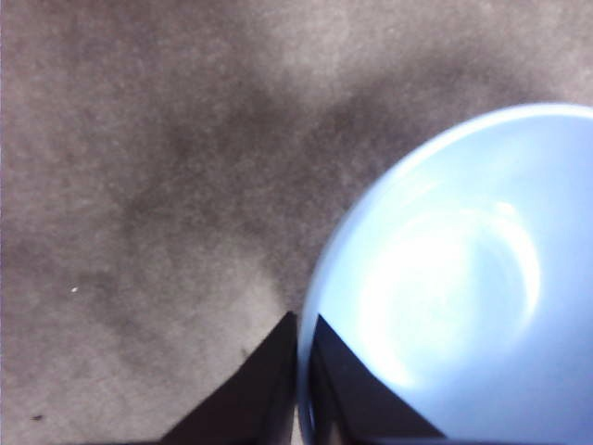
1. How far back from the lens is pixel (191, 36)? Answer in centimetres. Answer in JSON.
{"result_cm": 14.4}
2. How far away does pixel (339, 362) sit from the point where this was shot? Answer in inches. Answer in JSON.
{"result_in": 3.6}
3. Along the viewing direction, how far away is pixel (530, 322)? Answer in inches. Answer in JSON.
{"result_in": 6.3}
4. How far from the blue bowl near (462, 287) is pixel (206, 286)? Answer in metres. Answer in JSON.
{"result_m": 0.096}
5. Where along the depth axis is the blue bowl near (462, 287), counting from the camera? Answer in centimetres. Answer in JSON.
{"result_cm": 15.9}
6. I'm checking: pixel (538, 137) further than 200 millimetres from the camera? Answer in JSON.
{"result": false}
